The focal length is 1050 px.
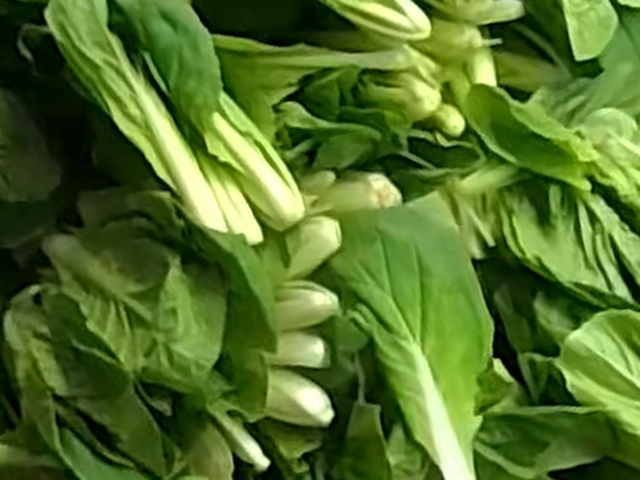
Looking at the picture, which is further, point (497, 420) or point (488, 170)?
point (488, 170)

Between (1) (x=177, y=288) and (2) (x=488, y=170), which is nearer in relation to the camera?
(1) (x=177, y=288)

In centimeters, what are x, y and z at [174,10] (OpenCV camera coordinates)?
(-6.8, -10.8, 50.2)

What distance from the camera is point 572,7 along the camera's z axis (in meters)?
0.535

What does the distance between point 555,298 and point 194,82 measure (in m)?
0.199

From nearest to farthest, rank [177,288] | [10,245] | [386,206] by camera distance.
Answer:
1. [177,288]
2. [386,206]
3. [10,245]

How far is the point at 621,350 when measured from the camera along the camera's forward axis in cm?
46.9

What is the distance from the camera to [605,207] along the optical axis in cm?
51.3

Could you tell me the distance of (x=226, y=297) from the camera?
467 millimetres

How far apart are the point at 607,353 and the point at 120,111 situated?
0.251 meters

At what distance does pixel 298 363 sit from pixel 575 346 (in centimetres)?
12.9

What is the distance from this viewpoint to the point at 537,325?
500 mm

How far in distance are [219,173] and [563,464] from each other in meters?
0.207

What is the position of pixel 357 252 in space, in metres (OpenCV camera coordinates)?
(0.018, 0.006, 0.500)

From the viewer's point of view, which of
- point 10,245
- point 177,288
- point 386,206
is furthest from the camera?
point 10,245

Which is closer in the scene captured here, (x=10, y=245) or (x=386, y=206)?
(x=386, y=206)

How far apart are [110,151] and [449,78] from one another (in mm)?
188

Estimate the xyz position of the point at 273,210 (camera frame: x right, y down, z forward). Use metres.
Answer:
(-0.021, -0.013, 0.481)

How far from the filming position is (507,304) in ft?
1.717

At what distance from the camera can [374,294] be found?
0.481 metres

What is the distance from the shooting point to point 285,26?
585 millimetres

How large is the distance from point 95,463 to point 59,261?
13.3cm

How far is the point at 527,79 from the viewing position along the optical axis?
0.574 m
